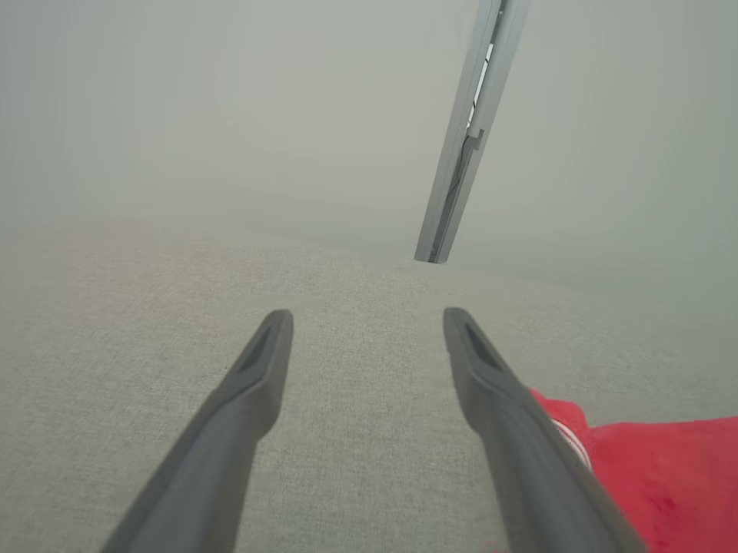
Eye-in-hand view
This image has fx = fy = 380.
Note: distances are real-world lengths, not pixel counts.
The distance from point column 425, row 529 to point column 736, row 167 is eighty-three centimetres.
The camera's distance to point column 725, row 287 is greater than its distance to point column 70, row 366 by fifty-two centimetres.
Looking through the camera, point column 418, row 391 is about twenty-six centimetres away.
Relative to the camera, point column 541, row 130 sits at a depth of sixty-three centimetres.
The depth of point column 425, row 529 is eighteen centimetres.
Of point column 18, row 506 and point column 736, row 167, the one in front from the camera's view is point column 18, row 506.
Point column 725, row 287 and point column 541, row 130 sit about fifty-three centimetres from each other.
